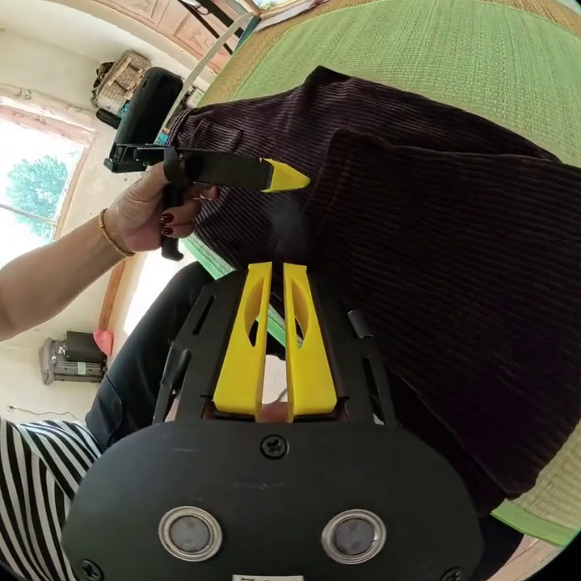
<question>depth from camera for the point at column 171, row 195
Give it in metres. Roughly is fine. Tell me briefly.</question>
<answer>0.18 meters or so.</answer>
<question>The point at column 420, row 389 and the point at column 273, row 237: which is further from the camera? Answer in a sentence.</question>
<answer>The point at column 273, row 237 is deeper.</answer>
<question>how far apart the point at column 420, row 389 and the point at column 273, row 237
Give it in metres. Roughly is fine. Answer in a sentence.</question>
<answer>The distance is about 0.20 meters.</answer>
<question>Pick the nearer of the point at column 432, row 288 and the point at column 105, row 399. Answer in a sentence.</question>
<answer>The nearer one is the point at column 432, row 288.</answer>
